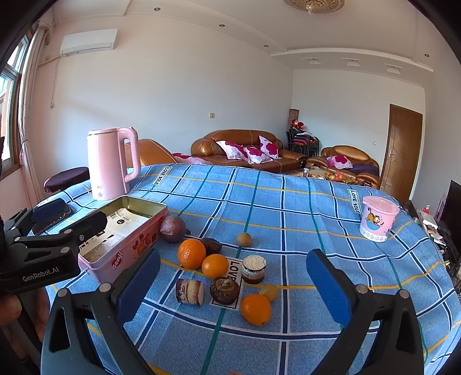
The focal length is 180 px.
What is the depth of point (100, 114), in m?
1.596
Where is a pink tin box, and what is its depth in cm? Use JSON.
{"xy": [122, 255], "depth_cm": 22.0}
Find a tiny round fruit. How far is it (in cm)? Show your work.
Location: (215, 266)
Edges: (201, 269), (228, 262)
Apparent size = sqrt((228 - 201)^2 + (269 - 262)^2) = 28 px
Physical size: about 3.8 cm
Depth = focal length * physical size / apparent size = 180 * 3.8 / 28 = 24.4 cm
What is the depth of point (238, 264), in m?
0.268
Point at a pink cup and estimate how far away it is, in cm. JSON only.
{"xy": [380, 211], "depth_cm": 28.4}
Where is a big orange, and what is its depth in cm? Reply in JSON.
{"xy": [191, 251], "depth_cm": 23.8}
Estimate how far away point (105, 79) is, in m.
1.424
